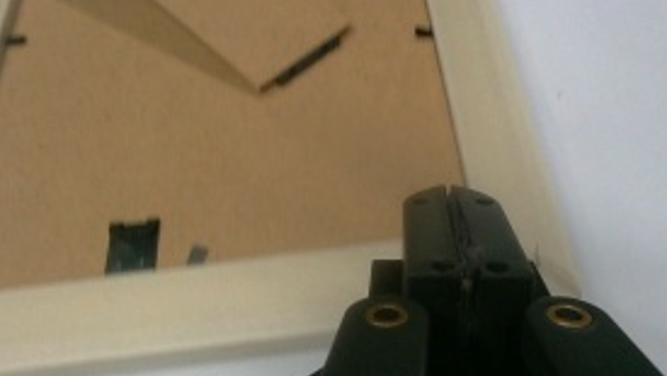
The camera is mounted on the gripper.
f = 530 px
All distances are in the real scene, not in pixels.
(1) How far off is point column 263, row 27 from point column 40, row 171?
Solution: 0.088m
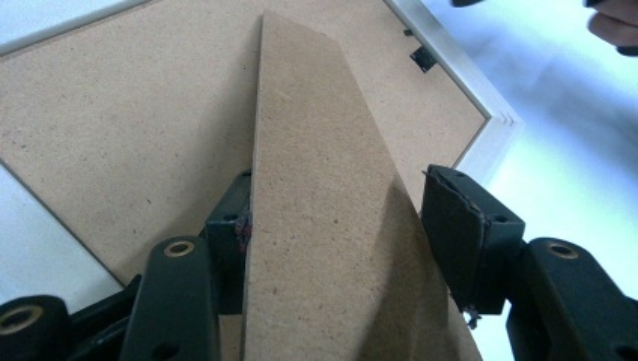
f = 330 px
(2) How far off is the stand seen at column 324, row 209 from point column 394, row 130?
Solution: 0.141m
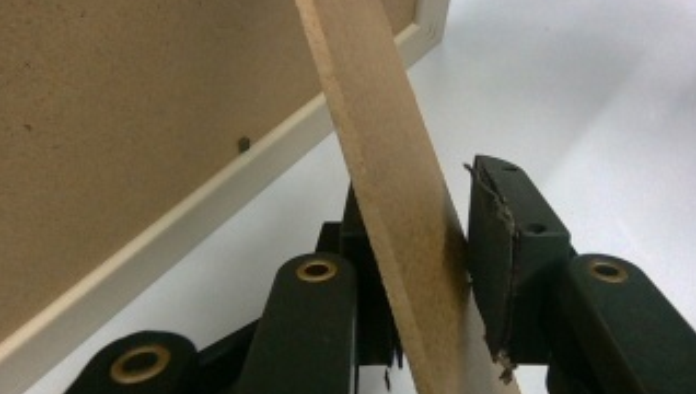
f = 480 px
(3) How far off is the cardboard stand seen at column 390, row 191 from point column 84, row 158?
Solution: 0.097m
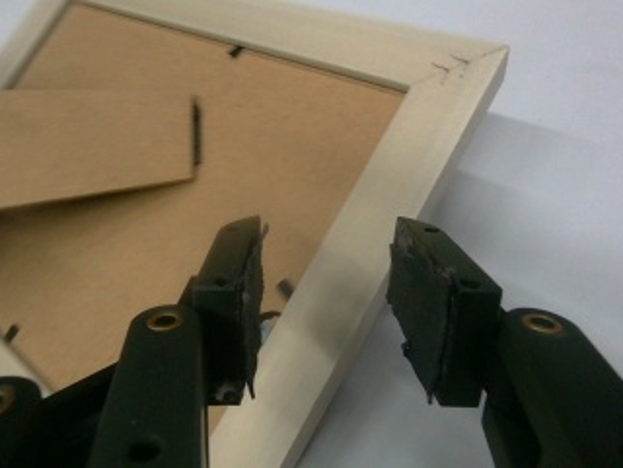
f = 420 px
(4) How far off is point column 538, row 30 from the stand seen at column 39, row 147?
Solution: 0.232m
